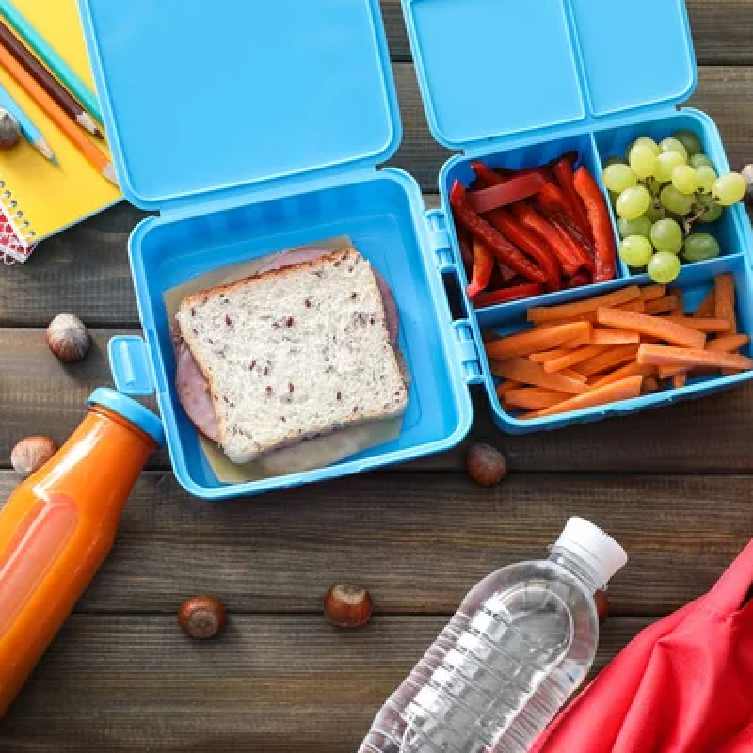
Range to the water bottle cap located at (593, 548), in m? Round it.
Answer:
0.83 meters.
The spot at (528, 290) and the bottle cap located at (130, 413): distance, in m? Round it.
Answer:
0.22 meters.
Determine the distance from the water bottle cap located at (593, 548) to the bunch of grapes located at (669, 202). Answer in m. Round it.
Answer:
0.19 meters.
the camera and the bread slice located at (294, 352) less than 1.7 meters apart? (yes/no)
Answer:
Yes.
